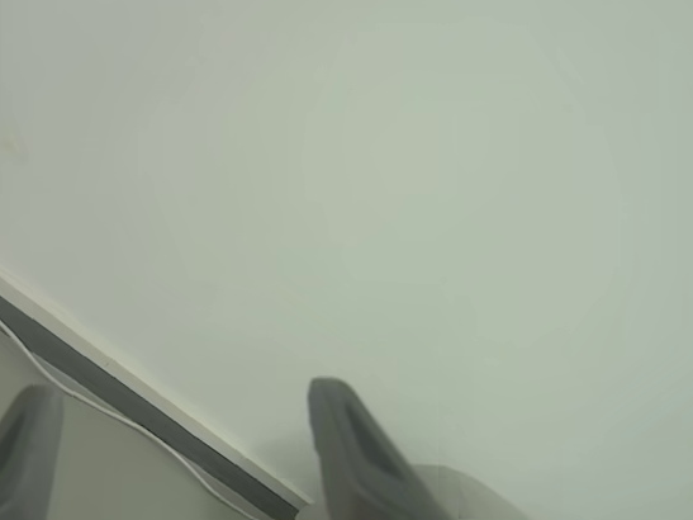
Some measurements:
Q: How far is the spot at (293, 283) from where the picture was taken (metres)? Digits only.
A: 0.781
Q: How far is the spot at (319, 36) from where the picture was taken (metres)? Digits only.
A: 0.647
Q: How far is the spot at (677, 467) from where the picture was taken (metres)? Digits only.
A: 0.999
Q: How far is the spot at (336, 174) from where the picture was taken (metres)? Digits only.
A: 0.718
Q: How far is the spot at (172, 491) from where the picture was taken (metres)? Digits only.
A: 0.824
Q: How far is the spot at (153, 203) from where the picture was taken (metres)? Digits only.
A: 0.706
